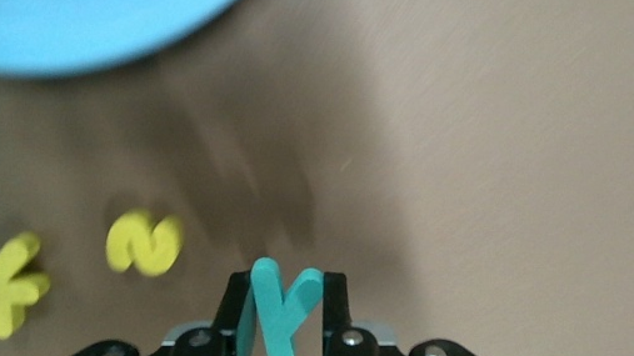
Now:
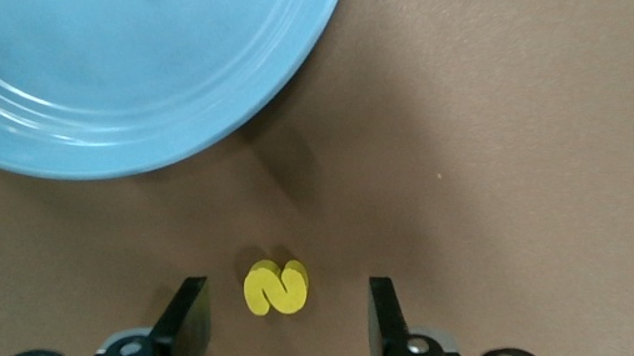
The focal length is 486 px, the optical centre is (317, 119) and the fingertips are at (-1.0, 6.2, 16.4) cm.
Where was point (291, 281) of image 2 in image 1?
[162, 241]
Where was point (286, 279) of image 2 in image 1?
[157, 238]
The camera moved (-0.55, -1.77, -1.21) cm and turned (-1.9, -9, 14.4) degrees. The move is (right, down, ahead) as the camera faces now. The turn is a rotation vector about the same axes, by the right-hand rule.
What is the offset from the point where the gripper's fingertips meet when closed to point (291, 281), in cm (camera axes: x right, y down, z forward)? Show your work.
Same point in image 1: (162, 241)
Lens distortion: small
Corrected for the turn = (162, 241) rotated by (1.9, 9, -14.4) degrees = (274, 245)
Parallax in y = 245 − 281 = -36 px
Pixels from centre = 245 − 119 = 126 px
Depth = (focal length × move down − pixels from centre × move ahead) / parallax = (486 × (-1.77) − 126 × (-1.21)) / (-36) = (-860.22 − (-152.46)) / (-36) = -707.76 / (-36) = 19.7 cm
Right of the camera = (x − centre x) × depth / focal length = (291 − 317) × 19.7 / 486 = -1.1 cm
Down from the camera = (y − centre y) × depth / focal length = (281 − 119) × 19.7 / 486 = 6.6 cm
From the fingertips = (right, down, depth) − fingertips = (-1.1, 6.6, 19.7) − (-1.0, 6.2, 16.4) = (-0.1, 0.4, 3.3) cm
Between the fingers? no
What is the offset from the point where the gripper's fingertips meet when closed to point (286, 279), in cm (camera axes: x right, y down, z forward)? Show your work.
Same point in image 1: (157, 238)
Lens distortion: small
Corrected for the turn = (157, 238) rotated by (1.9, 9, -14.4) degrees = (269, 243)
Parallax in y = 243 − 279 = -36 px
Pixels from centre = 243 − 119 = 124 px
Depth = (focal length × move down − pixels from centre × move ahead) / parallax = (486 × (-1.77) − 124 × (-1.21)) / (-36) = (-860.22 − (-150.04)) / (-36) = -710.18 / (-36) = 19.7 cm
Right of the camera = (x − centre x) × depth / focal length = (286 − 317) × 19.7 / 486 = -1.3 cm
Down from the camera = (y − centre y) × depth / focal length = (279 − 119) × 19.7 / 486 = 6.5 cm
From the fingertips = (right, down, depth) − fingertips = (-1.3, 6.5, 19.7) − (-1.0, 6.2, 16.4) = (-0.3, 0.3, 3.3) cm
Between the fingers? no
